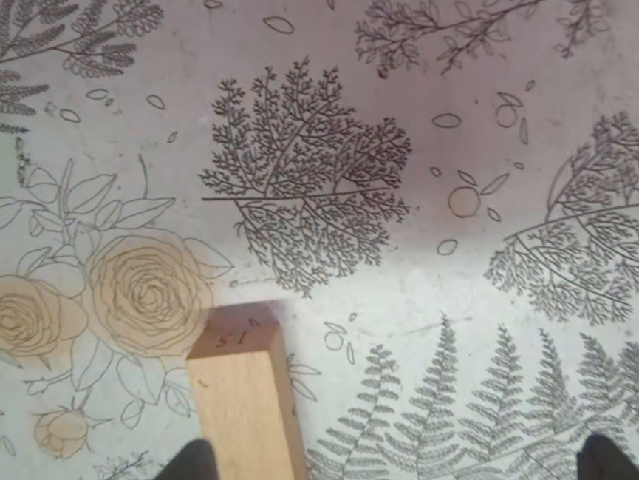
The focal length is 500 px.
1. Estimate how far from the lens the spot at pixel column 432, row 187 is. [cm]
14.1 cm.
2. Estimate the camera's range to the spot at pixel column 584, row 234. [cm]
13.9 cm.
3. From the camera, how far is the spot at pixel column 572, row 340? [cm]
15.0 cm.
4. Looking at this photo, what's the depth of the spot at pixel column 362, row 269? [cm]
15.3 cm.
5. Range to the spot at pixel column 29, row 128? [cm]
15.4 cm.
